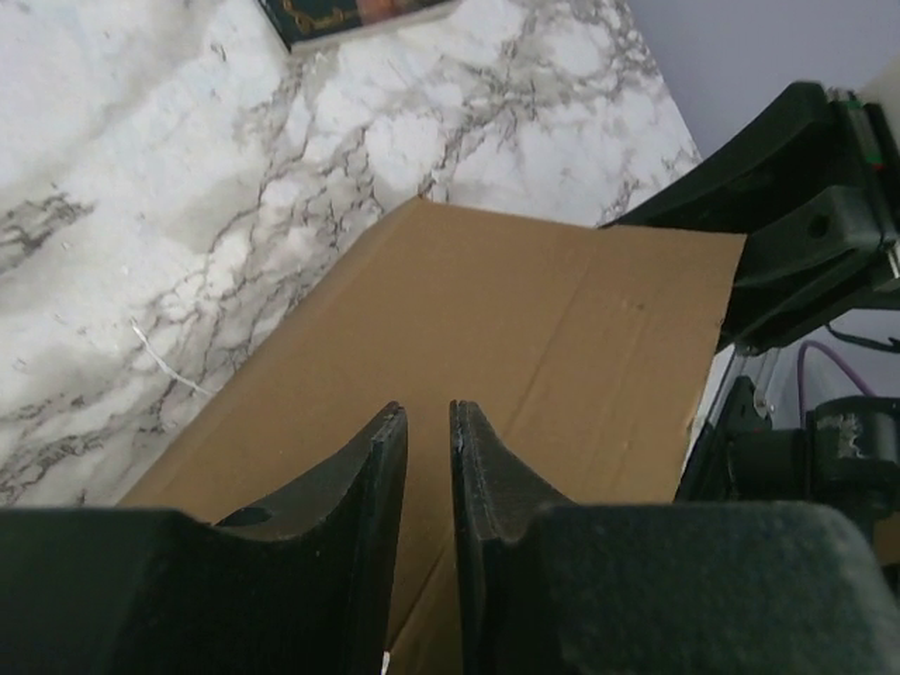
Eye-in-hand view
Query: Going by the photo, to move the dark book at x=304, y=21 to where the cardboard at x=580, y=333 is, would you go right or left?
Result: right
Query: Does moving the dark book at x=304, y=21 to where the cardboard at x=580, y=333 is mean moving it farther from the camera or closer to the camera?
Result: closer
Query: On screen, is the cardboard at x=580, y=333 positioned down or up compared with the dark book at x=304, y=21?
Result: down
